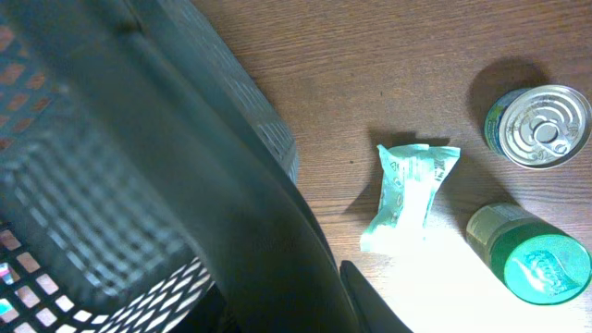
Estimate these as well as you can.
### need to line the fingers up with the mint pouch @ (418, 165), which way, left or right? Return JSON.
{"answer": "right"}

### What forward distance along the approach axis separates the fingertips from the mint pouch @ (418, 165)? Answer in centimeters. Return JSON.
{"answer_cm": 18.8}

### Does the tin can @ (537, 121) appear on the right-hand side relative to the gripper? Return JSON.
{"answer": true}

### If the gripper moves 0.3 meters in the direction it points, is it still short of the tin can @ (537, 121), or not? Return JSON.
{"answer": false}

